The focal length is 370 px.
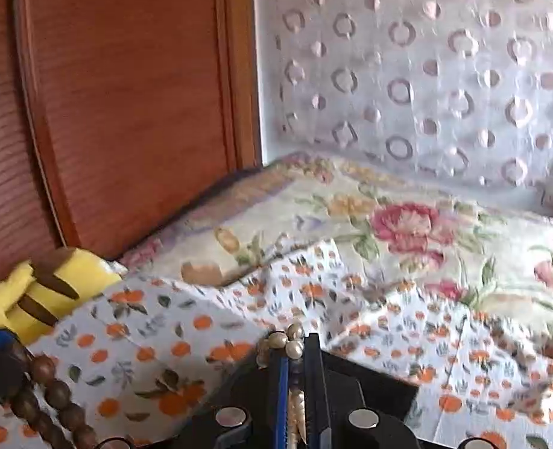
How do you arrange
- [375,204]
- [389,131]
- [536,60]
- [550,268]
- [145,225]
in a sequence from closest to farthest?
[550,268] → [145,225] → [375,204] → [536,60] → [389,131]

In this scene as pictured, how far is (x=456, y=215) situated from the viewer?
3.584ft

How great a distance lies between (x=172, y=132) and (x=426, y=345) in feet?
3.061

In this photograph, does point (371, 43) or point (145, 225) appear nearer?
point (145, 225)

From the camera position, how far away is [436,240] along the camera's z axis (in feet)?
3.229

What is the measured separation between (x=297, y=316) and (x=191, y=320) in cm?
37.7

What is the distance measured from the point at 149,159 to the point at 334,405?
1079mm

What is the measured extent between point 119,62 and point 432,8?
4.994ft

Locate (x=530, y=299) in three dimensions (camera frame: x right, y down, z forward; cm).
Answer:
(61.0, 17.1, 72.7)

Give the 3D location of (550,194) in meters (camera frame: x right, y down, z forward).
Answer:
(1.456, -0.192, 1.588)

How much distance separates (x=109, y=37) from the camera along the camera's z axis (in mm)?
821

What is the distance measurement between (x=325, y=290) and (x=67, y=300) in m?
0.509

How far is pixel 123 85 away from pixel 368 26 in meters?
1.422

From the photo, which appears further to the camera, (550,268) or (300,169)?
(300,169)

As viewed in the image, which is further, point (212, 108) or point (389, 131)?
point (389, 131)

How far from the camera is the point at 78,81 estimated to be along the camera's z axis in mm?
786

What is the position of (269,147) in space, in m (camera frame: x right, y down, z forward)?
(-0.047, -0.511, 2.447)

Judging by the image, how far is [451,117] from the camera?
1.746 m

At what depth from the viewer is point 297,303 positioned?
0.753 meters

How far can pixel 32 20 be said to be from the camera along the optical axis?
0.618 meters

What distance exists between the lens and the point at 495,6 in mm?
1356

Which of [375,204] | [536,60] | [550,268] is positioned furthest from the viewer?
[536,60]

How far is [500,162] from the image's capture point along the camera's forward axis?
1695mm
